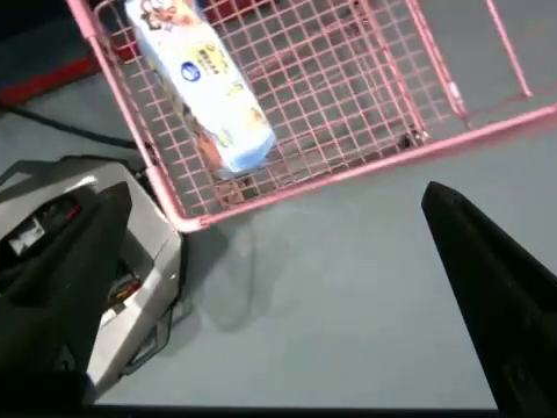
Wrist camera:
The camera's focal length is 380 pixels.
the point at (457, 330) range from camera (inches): 44
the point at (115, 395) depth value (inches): 44
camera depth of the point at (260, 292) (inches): 44
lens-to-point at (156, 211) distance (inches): 35
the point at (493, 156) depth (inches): 43
